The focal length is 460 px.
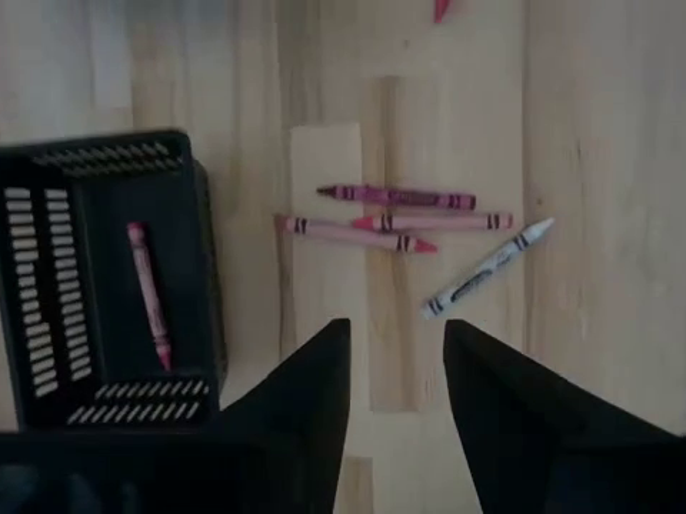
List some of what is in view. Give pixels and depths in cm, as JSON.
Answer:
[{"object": "black basket", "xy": [106, 279], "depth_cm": 29.6}]

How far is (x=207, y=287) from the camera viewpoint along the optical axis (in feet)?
0.806

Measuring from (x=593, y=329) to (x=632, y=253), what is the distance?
4.9 cm

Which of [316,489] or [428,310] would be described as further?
[428,310]

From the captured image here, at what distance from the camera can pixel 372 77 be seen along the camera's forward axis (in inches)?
10.48

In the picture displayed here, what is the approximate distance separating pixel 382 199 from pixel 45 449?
24.2 centimetres

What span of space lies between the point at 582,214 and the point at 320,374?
236 mm

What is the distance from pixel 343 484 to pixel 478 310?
14.0 cm

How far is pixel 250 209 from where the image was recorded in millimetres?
282

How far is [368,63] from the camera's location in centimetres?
26.6

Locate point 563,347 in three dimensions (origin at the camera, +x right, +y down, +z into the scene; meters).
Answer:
(0.131, 0.054, 0.267)

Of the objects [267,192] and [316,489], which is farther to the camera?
[267,192]

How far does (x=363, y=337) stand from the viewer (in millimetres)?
281

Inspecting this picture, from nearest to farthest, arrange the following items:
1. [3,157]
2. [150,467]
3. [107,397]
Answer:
[150,467] → [3,157] → [107,397]

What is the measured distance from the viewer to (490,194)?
0.866ft

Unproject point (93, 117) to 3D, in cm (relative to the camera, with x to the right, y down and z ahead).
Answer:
(-15.2, -8.5, 28.9)

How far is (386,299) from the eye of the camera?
27.7 centimetres

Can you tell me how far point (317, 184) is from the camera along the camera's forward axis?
0.276 meters
